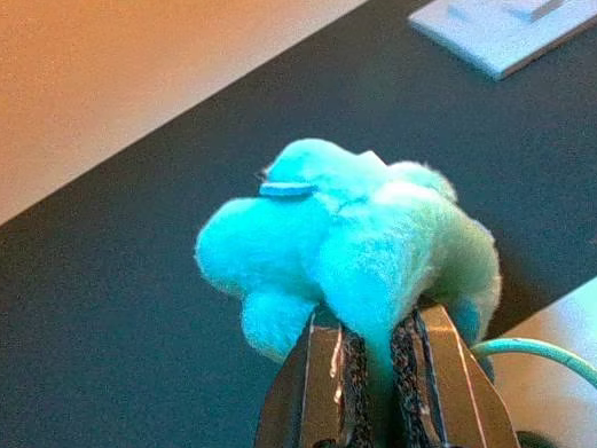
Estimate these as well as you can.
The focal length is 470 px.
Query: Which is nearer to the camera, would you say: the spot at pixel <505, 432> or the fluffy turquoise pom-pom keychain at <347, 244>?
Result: spot at pixel <505, 432>
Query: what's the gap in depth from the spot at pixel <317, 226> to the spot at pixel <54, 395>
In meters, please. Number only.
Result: 0.129
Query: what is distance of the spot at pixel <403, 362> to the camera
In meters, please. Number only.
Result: 0.077
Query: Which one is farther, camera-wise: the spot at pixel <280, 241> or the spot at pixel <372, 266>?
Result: spot at pixel <280, 241>
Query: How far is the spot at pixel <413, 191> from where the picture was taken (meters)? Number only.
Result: 0.101
